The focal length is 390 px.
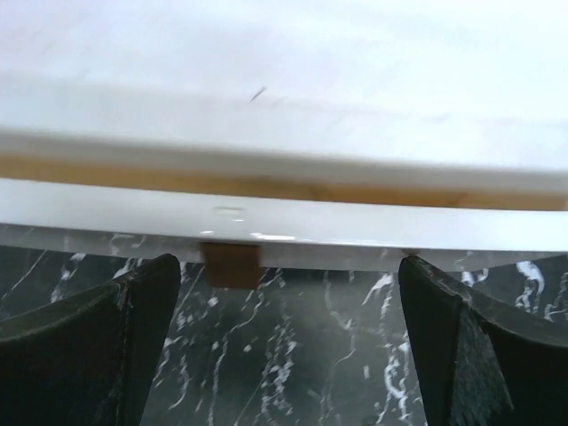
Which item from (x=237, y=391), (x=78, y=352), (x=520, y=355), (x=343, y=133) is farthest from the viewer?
(x=237, y=391)

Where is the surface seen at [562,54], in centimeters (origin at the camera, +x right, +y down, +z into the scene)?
(10.6, -6.0, 14.1)

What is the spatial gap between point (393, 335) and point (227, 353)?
0.469 ft

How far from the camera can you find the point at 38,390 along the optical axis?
7.2cm

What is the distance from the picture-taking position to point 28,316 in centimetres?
8.9

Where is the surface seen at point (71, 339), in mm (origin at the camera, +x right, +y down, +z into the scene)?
(-44, 26, 83)

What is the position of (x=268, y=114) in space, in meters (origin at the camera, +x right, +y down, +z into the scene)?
(-0.004, -0.028, 0.114)

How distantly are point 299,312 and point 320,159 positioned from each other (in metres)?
0.246

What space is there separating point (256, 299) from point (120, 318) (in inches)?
9.48

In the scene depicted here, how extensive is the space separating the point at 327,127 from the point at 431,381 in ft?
0.261

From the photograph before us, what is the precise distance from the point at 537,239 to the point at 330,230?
70 mm

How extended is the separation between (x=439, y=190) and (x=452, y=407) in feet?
0.216

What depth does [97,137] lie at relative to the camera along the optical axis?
0.111 m

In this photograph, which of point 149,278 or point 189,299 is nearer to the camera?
point 149,278

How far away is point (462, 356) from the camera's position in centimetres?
8.8

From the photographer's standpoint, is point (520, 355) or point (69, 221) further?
point (69, 221)

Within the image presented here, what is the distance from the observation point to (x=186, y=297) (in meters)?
0.337

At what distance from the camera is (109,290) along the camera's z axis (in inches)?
4.11

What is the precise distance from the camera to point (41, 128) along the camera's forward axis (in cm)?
11.1

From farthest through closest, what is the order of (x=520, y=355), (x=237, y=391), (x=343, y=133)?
(x=237, y=391) > (x=343, y=133) > (x=520, y=355)

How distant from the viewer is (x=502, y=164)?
0.113 metres

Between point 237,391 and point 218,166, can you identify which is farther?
point 237,391

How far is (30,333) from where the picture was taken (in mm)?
75
